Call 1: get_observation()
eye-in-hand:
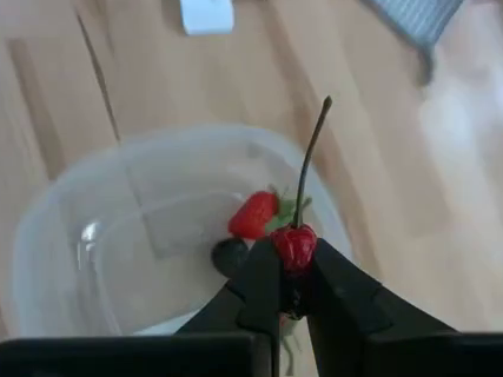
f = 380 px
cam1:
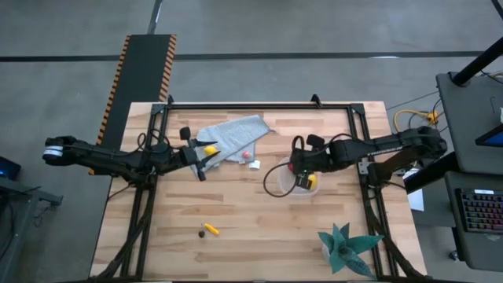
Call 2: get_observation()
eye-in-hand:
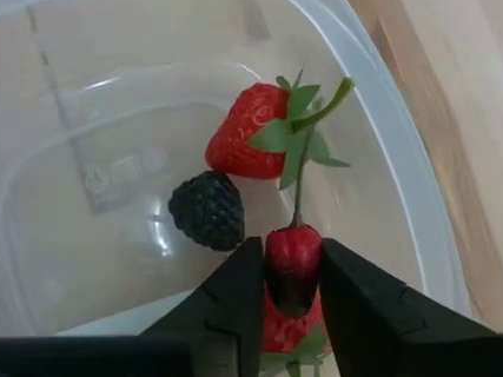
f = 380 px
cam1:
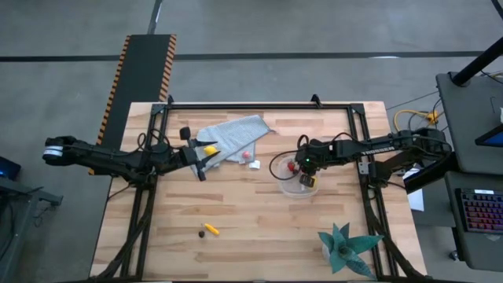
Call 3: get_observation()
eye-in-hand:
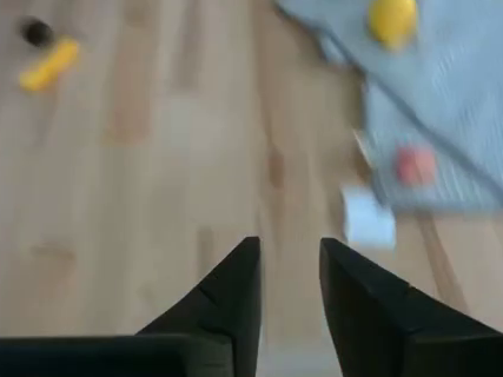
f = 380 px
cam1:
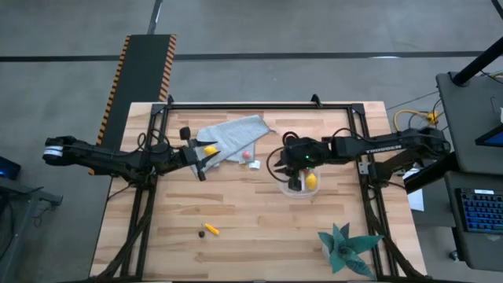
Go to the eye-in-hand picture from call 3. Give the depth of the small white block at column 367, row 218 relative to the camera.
The camera is 28.4 cm from the small white block at column 367, row 218.
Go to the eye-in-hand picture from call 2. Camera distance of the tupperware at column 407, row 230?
Close to 15.1 cm.
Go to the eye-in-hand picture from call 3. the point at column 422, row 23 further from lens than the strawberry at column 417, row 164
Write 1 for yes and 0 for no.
1
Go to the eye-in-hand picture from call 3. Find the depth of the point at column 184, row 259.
Its depth is about 27.8 cm.
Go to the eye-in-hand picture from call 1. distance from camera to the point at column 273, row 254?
I'd estimate 9.2 cm.
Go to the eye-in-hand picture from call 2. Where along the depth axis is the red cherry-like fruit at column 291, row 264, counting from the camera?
Roughly 9.2 cm from the viewpoint.
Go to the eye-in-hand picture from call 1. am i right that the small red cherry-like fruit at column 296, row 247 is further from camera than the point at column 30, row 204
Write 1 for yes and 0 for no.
0
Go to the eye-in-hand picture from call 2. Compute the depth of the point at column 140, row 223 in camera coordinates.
Looks like 14.6 cm.
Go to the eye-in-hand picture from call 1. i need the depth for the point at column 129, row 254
Depth: 23.8 cm.
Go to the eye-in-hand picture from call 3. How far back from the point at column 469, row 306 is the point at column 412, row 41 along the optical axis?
Roughly 9.4 cm.
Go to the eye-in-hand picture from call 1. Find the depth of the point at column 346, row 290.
Approximately 7.2 cm.
